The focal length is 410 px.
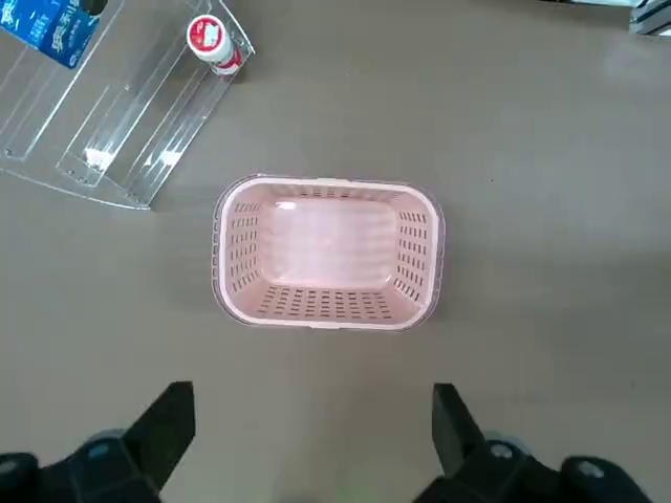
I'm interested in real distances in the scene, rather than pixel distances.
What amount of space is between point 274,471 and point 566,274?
64.5cm

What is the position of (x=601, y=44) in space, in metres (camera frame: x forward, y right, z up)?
(0.674, 0.442, 0.356)

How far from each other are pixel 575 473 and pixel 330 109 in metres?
0.66

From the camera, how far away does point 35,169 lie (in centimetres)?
57.4

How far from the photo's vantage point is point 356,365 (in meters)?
0.73

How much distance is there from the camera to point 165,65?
0.65 metres

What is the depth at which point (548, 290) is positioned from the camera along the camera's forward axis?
725 millimetres

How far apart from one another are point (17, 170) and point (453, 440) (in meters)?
0.64

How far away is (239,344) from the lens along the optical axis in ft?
2.37

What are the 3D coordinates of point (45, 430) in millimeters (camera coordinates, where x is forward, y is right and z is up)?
(732, -529, -314)

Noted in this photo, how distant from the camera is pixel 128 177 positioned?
2.218 ft

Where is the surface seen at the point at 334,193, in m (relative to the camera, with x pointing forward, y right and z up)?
(0.615, -0.003, 0.097)

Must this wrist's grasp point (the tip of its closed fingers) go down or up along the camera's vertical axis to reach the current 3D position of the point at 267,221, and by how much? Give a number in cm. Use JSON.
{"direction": "up", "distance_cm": 11.1}

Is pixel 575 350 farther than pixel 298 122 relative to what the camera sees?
Yes

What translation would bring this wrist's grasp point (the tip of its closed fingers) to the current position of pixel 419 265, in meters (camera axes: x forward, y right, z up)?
(0.426, 0.126, 0.039)

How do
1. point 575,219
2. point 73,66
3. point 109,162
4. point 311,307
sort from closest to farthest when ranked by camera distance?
1. point 73,66
2. point 311,307
3. point 109,162
4. point 575,219

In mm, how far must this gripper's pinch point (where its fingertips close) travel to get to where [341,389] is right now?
612

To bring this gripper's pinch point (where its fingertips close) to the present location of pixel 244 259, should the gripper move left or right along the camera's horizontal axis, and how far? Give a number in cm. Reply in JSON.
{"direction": "left", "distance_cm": 13.2}

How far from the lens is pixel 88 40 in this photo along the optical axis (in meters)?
0.46

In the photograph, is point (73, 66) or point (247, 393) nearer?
point (73, 66)

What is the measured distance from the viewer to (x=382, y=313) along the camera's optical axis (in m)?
0.59

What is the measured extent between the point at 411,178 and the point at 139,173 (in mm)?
457

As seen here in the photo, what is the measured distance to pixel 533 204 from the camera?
70.5cm

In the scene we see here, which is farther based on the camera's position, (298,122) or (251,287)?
(298,122)

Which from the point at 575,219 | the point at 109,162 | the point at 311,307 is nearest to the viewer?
the point at 311,307

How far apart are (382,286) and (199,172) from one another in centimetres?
36.6

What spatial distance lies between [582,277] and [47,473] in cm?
80.7
